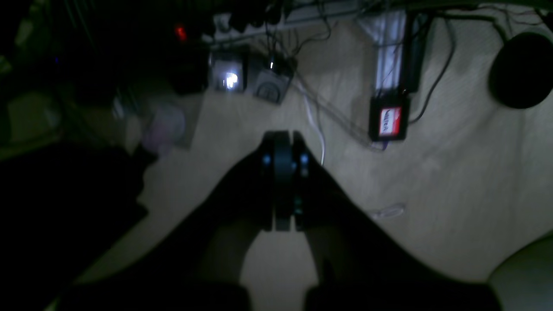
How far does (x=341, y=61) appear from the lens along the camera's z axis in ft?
0.878

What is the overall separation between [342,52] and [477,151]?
0.229 meters

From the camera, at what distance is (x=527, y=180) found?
325 mm

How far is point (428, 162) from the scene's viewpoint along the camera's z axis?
0.323 m

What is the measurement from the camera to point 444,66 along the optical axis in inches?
10.63

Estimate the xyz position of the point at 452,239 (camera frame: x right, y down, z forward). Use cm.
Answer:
(27.9, 13.3, 37.8)

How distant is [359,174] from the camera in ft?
1.108

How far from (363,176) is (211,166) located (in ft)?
0.722

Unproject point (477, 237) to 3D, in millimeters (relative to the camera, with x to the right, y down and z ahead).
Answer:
(315, 128, 371)

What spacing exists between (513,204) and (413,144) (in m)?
0.190

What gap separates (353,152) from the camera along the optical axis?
32.3 centimetres

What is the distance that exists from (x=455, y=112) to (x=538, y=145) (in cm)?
12.4

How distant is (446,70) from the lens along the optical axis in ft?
0.892

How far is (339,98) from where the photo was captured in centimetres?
28.8

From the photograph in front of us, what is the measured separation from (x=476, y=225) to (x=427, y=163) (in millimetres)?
147

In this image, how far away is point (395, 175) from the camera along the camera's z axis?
0.334 meters

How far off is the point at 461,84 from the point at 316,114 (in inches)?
6.89

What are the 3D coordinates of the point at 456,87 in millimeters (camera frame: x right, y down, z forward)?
(211, -85, 280)
